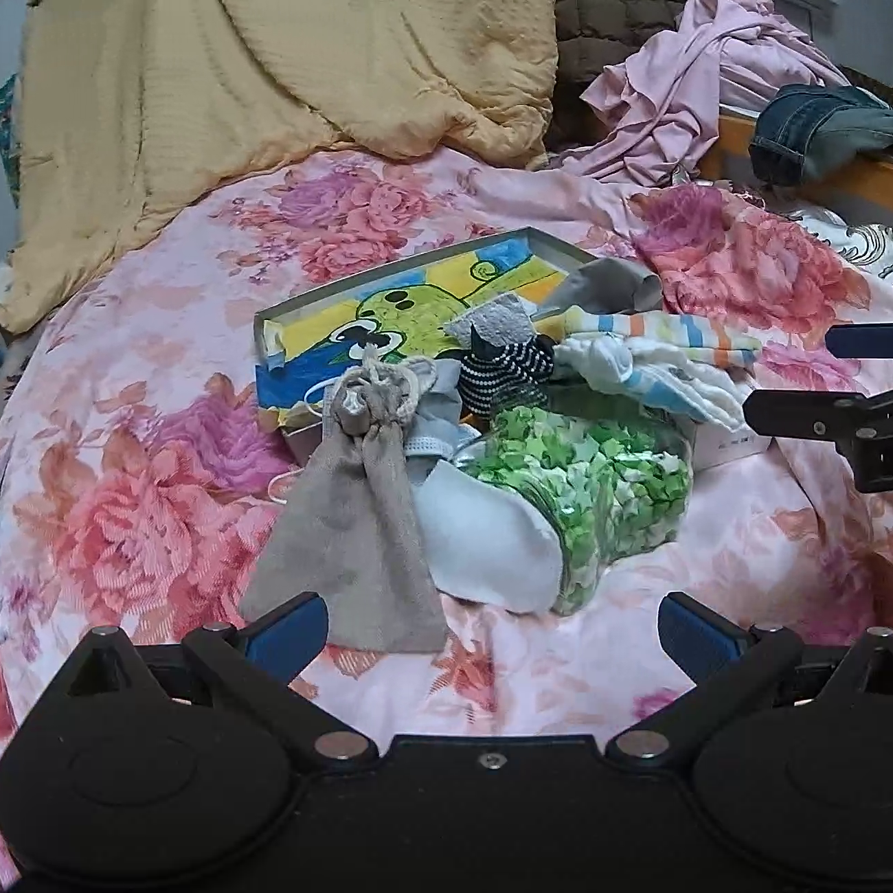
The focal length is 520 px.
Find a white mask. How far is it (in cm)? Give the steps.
Position in the image: (487, 550)
Edges: (459, 598), (510, 491)
Apparent size = √((510 − 459)² + (598 − 491)²) = 119 px
Real size ≈ 5.7 cm
Distance = focal length × real size / apparent size = 520 × 5.7 / 119 = 24.9 cm
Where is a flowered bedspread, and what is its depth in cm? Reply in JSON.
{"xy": [143, 493], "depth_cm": 28.8}
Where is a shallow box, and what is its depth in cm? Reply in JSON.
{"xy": [404, 308], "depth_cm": 52.6}
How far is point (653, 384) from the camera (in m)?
0.278
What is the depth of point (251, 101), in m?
0.677
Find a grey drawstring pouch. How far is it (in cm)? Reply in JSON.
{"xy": [349, 522], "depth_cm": 25.7}
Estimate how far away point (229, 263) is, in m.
0.596
